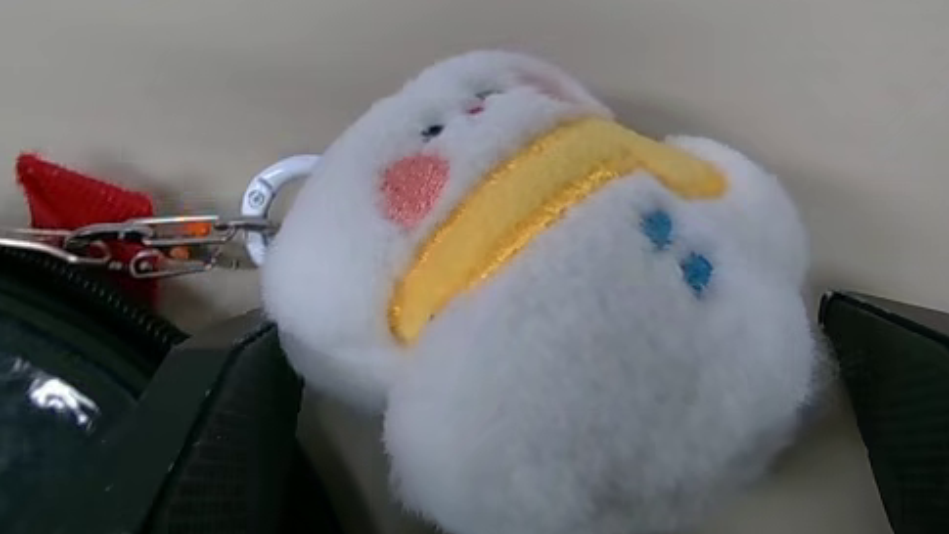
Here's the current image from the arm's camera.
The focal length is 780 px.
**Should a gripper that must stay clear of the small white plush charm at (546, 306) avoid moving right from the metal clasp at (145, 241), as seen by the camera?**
yes

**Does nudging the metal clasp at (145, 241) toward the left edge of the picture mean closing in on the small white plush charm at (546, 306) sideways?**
no

